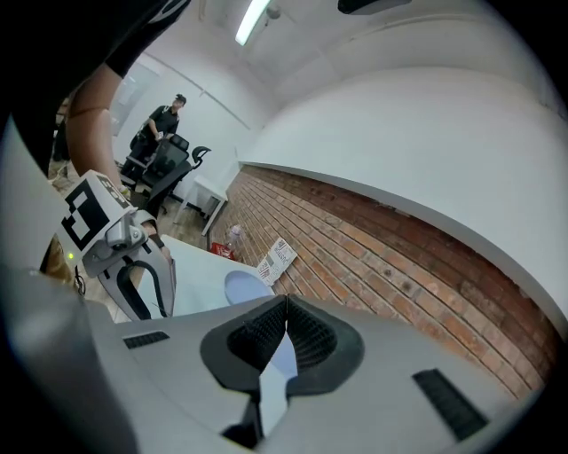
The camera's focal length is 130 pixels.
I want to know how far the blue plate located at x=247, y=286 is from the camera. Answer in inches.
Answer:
25.0 inches
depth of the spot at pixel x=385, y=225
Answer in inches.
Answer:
20.2 inches
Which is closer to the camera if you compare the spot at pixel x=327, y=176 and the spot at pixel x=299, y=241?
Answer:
the spot at pixel x=327, y=176
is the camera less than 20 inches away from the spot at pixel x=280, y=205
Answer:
nope
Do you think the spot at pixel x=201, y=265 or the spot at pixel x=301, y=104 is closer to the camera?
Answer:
the spot at pixel x=201, y=265
